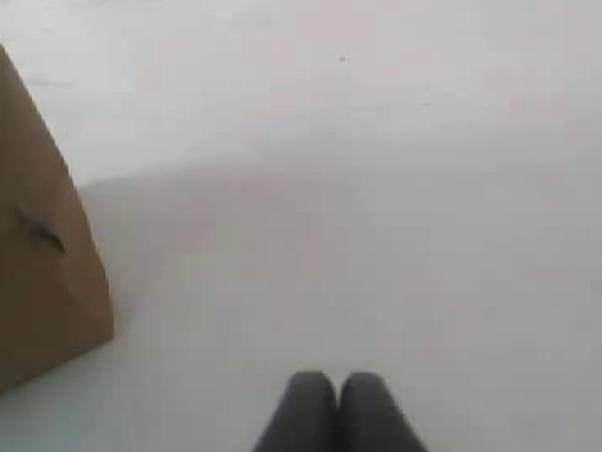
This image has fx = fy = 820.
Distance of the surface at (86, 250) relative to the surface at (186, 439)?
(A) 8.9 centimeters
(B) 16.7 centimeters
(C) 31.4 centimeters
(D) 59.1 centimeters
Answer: (A) 8.9 centimeters
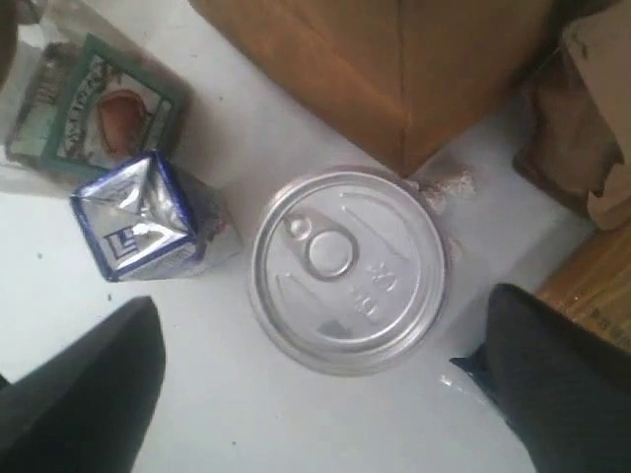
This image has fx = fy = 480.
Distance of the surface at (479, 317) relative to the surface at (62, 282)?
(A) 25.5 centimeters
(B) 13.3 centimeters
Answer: (A) 25.5 centimeters
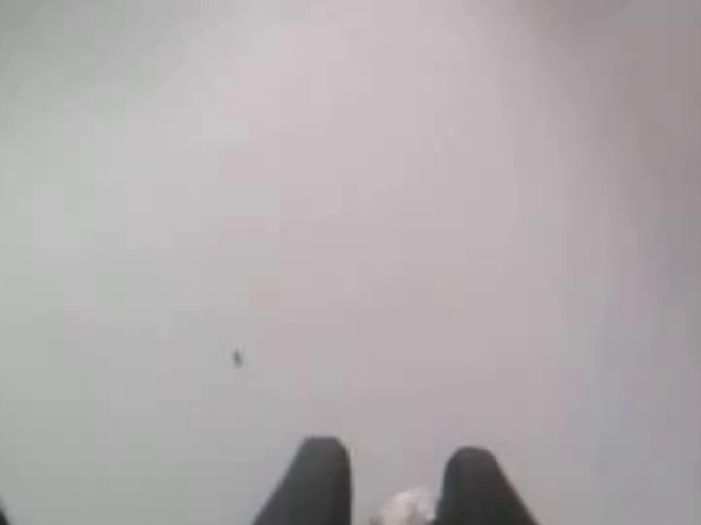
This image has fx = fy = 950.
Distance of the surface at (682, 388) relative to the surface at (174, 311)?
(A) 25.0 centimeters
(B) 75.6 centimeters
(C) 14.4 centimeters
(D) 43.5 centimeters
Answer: (C) 14.4 centimeters
